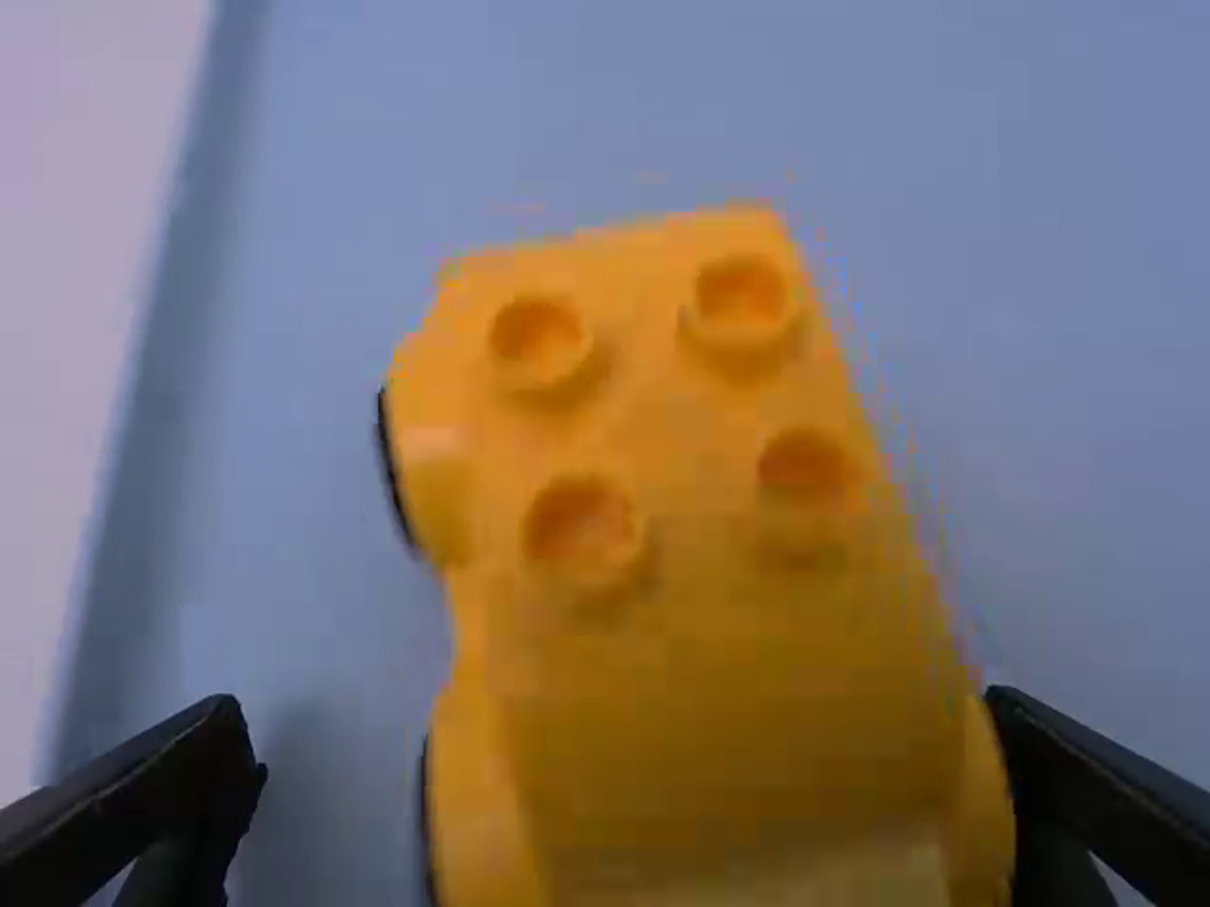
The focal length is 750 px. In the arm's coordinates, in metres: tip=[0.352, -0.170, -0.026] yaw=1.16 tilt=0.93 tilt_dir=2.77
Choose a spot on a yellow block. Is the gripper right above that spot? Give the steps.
Yellow block: pixel (708, 694)
Going straight down, the gripper lands at: (612, 733)
Offset right in the image ~ 0.010 m
Offset up in the image ~ -0.002 m
Image right, in the arm's axes = (cos(yaw), sin(yaw)) = (cos(1.16), sin(1.16)) = (0.399, 0.917)
Image up, in the arm's axes = (-sin(yaw), cos(yaw)) = (-0.917, 0.399)
Move = offset right * image right + offset up * image up = 0.010 * (0.399, 0.917) + (-0.002) * (-0.917, 0.399) = (0.006, 0.008) m
Goal = tip + move = (0.352, -0.170) + (0.006, 0.008) = (0.358, -0.162) m
Distance to move = sqrt(0.006**2 + 0.008**2) = 0.010 m
Lined up (within 0.02 m)? 0.010 < 0.02, so yes
